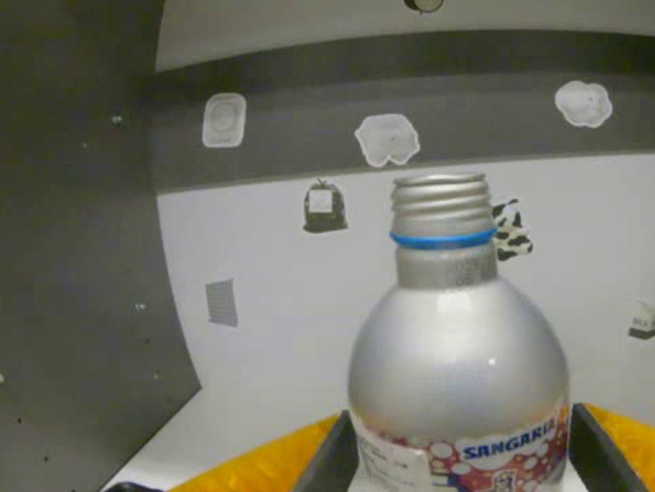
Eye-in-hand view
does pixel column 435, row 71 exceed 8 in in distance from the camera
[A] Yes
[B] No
[A]
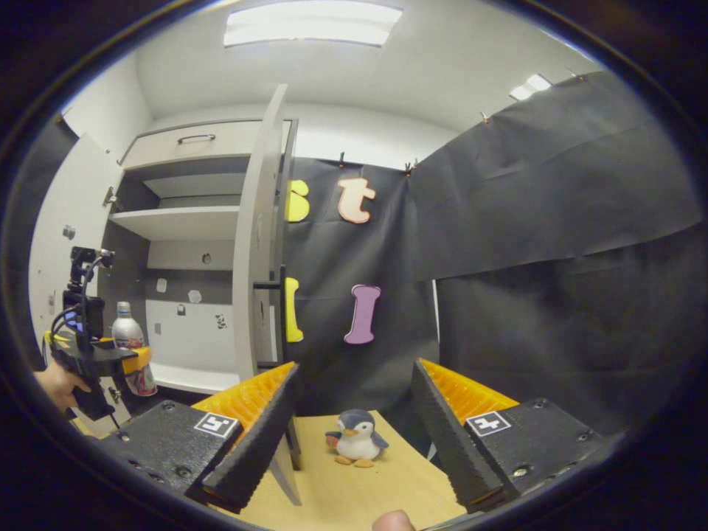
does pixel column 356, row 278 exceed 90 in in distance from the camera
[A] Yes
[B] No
[B]
